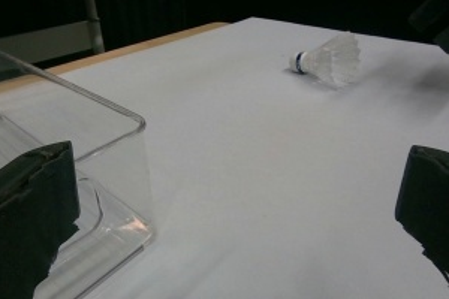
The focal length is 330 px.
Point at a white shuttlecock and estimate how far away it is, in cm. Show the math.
Location: (331, 59)
Opposite edges: (320, 47), (339, 87)
Apparent size = √((339 − 320)² + (87 − 47)²) = 44 px
Physical size ≈ 5.4 cm
Distance = focal length × physical size / apparent size = 330 × 5.4 / 44 = 40.5 cm
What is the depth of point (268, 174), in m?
0.25
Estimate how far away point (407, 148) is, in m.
0.28
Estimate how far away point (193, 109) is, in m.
0.34
